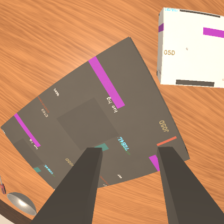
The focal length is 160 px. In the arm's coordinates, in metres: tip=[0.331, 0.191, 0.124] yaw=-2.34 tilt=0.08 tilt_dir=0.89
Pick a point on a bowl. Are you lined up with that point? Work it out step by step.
Bowl: pixel (21, 204)
Where the gripper would land: (134, 101)
Gap right in the picture ≈ -0.283 m
Gap up in the picture ≈ -0.297 m
Picture right, in the arm's axes = (cos(yaw), sin(yaw)) = (cos(-2.34), sin(-2.34)) = (-0.696, -0.718)
Picture up, in the arm's axes = (-sin(yaw), cos(yaw)) = (0.718, -0.696)
Move = gap right × picture right + gap up × picture up = -0.283 × (-0.696, -0.718) + (-0.297) × (0.718, -0.696) = (-0.016, 0.410) m
Goal = tip + move = (0.331, 0.191) + (-0.016, 0.410) = (0.315, 0.601) m
Length of the move = √((-0.016)² + 0.410²) = 0.410 m
Lined up (within 0.02 m)? 0.410 ≥ 0.02, so no
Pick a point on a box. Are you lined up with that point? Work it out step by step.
Box: pixel (201, 49)
Where the gripper would land: (134, 101)
Gap right in the picture ≈ 0.050 m
Gap up in the picture ≈ 0.048 m
Picture right, in the arm's axes = (cos(yaw), sin(yaw)) = (cos(-2.34), sin(-2.34)) = (-0.696, -0.718)
Picture up, in the arm's axes = (-sin(yaw), cos(yaw)) = (0.718, -0.696)
Move = gap right × picture right + gap up × picture up = 0.050 × (-0.696, -0.718) + 0.048 × (0.718, -0.696) = (0.000, -0.069) m
Goal = tip + move = (0.331, 0.191) + (0.000, -0.069) = (0.331, 0.122) m
Length of the move = √(0.000² + (-0.069)²) = 0.069 m
Lined up (within 0.02 m)? 0.069 ≥ 0.02, so no
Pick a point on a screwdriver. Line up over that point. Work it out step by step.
Screwdriver: pixel (2, 186)
Where the gripper would land: (134, 101)
Gap right in the picture ≈ -0.321 m
Gap up in the picture ≈ -0.241 m
Picture right, in the arm's axes = (cos(yaw), sin(yaw)) = (cos(-2.34), sin(-2.34)) = (-0.696, -0.718)
Picture up, in the arm's axes = (-sin(yaw), cos(yaw)) = (0.718, -0.696)
Move = gap right × picture right + gap up × picture up = -0.321 × (-0.696, -0.718) + (-0.241) × (0.718, -0.696) = (0.050, 0.398) m
Goal = tip + move = (0.331, 0.191) + (0.050, 0.398) = (0.381, 0.589) m
Length of the move = √(0.050² + 0.398²) = 0.401 m
Lined up before the move (within 0.02 m)? 0.401 ≥ 0.02, so no
